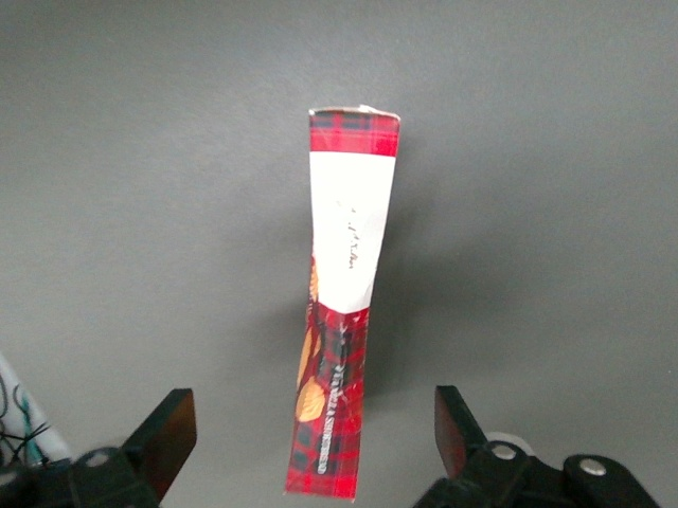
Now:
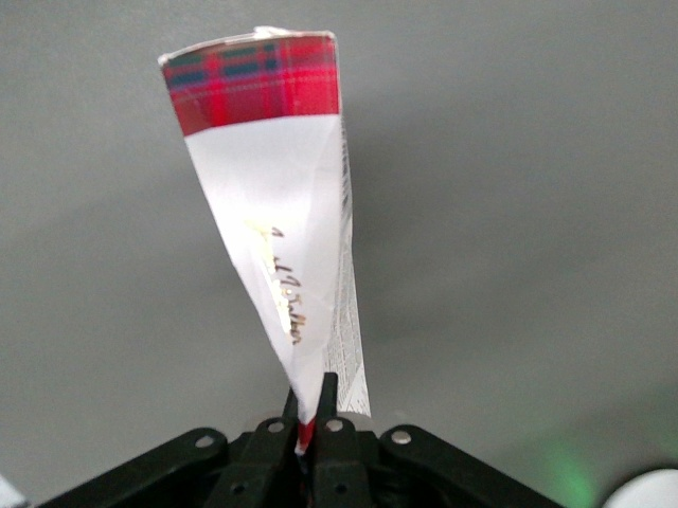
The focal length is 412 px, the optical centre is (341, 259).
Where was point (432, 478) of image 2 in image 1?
on the gripper
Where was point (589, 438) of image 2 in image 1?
out of view
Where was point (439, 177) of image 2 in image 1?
[656, 248]
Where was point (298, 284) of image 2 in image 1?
moved
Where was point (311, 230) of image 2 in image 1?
moved
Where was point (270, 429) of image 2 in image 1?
on the gripper
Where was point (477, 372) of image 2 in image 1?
out of view
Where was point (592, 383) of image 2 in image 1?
out of view
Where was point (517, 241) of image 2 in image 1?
out of view
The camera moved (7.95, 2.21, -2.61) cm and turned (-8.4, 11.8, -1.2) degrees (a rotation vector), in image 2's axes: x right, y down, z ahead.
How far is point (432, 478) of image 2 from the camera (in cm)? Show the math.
In image 1: it moves with the camera, so can't triangulate
Estimated depth ≈ 9.4 cm
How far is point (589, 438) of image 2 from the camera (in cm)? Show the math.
In image 1: out of view, so can't triangulate
Estimated depth ≈ 52.7 cm
